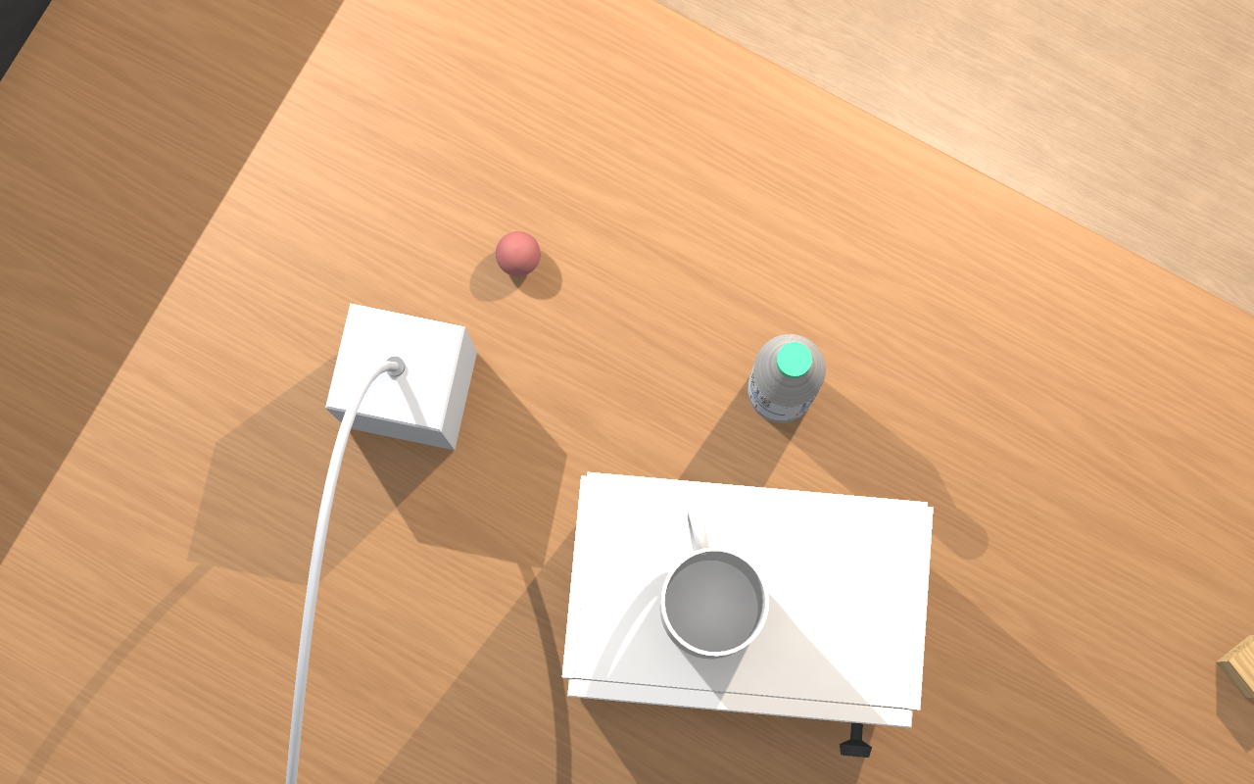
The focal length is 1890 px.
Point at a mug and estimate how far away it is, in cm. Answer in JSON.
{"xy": [712, 598], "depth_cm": 150.0}
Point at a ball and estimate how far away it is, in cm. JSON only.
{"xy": [517, 254], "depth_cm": 176.5}
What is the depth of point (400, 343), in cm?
166.8
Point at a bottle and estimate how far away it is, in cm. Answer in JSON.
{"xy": [786, 377], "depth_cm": 164.2}
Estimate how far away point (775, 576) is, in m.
1.506
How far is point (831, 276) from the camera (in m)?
1.802
